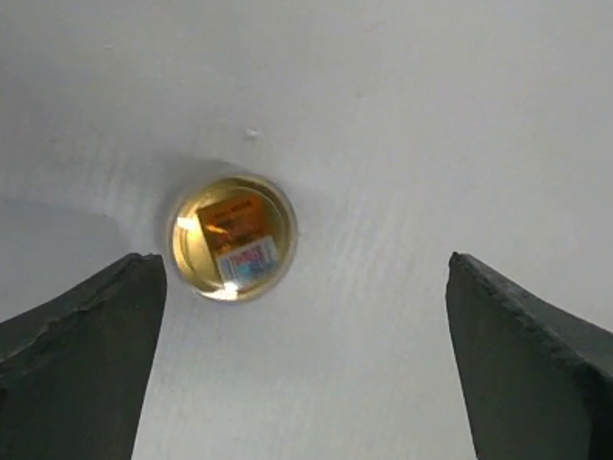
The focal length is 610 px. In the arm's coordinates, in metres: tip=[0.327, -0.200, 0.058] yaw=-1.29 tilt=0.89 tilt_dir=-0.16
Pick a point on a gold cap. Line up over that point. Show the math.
Gold cap: at (232, 236)
Going straight down, the gripper lands at: (254, 245)
Error right in the image ≈ -0.006 m
Error up in the image ≈ 0.003 m
Image right, in the arm's axes = (cos(yaw), sin(yaw)) = (cos(-1.29), sin(-1.29)) = (0.277, -0.961)
Image up, in the arm's axes = (-sin(yaw), cos(yaw)) = (0.961, 0.277)
Move = error right × image right + error up × image up = -0.006 × (0.277, -0.961) + 0.003 × (0.961, 0.277) = (0.001, 0.007) m
Goal = tip + move = (0.327, -0.200) + (0.001, 0.007) = (0.328, -0.193) m
Length of the move = √(0.001² + 0.007²) = 0.007 m
Lined up before moving (within 0.02 m)? 0.007 < 0.02, so yes
